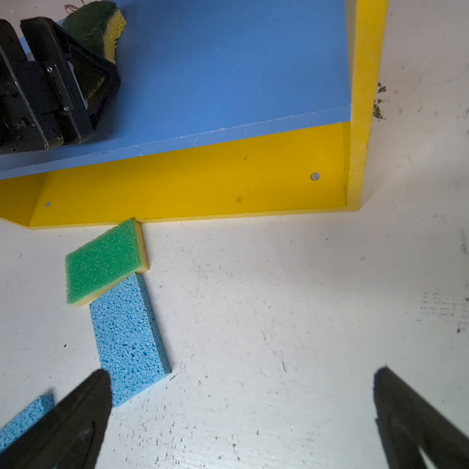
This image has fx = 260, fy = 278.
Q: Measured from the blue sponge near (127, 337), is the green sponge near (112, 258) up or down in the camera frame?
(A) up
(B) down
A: A
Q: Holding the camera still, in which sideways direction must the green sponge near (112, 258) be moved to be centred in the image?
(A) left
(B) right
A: B
